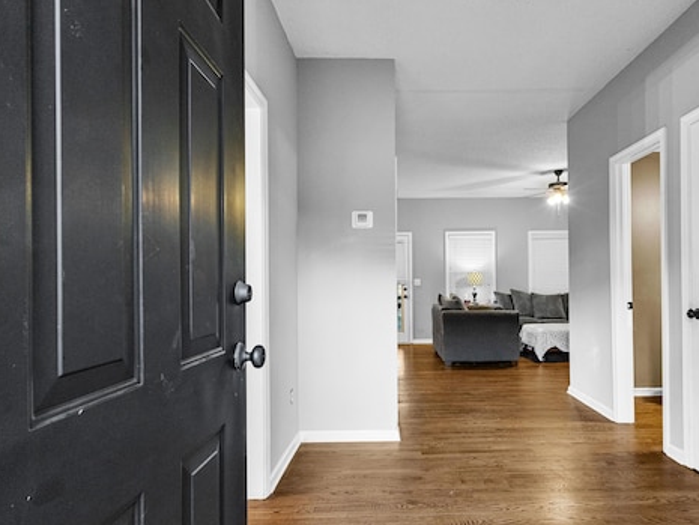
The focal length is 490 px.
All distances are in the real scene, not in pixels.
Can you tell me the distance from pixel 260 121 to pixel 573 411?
324 centimetres

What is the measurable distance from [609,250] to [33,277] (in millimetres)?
3864

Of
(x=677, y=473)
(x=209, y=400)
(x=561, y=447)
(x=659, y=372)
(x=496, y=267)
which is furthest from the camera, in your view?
(x=496, y=267)

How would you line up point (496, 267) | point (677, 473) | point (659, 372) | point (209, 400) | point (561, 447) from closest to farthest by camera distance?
point (209, 400) < point (677, 473) < point (561, 447) < point (659, 372) < point (496, 267)

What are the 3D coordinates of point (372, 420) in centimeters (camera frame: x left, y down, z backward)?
(-16, 107, -326)

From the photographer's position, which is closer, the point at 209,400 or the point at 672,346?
the point at 209,400

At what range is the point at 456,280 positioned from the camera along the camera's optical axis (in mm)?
8753

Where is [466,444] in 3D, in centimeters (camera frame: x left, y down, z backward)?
(-78, 120, -310)

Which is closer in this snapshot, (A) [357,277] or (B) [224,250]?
(B) [224,250]

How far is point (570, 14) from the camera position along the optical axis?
2749mm

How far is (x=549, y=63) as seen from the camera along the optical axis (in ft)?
11.1

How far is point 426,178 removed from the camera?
7160mm

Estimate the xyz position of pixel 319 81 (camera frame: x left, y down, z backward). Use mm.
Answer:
(188, -1214, -3388)

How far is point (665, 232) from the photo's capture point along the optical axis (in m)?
2.83

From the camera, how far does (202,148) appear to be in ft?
3.17

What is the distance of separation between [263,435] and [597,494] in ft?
5.56

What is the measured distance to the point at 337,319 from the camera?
3316 millimetres

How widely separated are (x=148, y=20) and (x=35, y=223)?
386mm

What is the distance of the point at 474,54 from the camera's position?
3.29 m

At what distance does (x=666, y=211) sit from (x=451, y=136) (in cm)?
268

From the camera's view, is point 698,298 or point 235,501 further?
point 698,298

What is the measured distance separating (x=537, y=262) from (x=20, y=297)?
8.95 m

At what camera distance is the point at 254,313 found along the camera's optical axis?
97.9 inches
